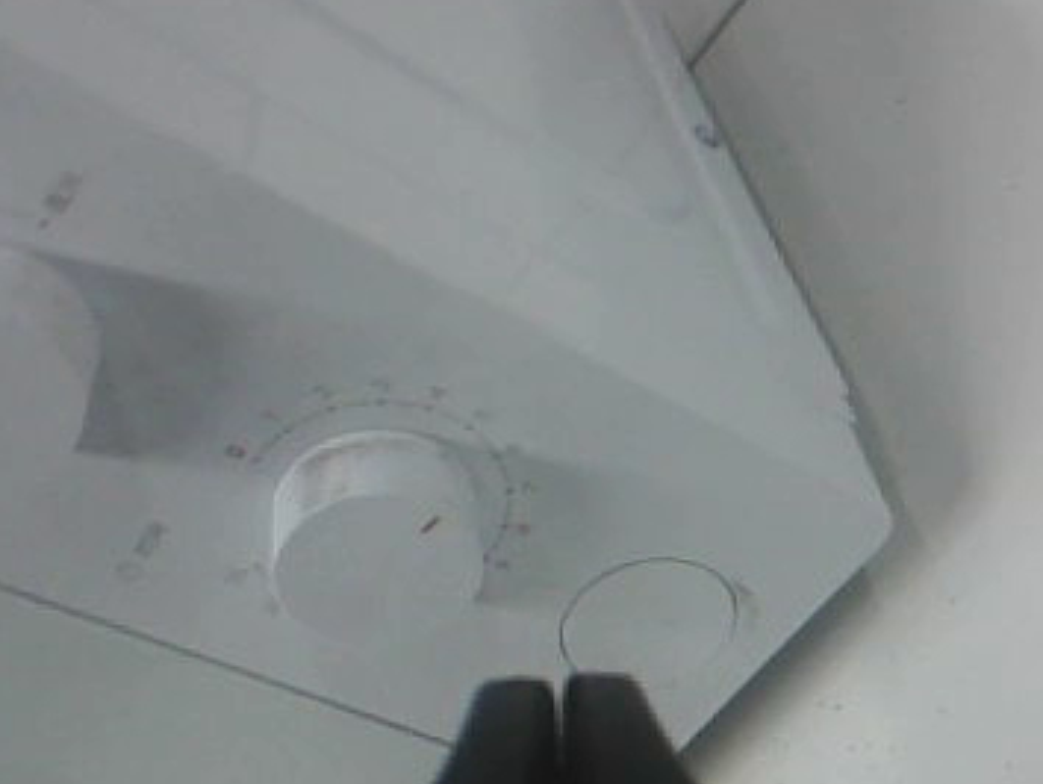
* **the round button located at x=375, y=511 span across (centimeters):** 3.4
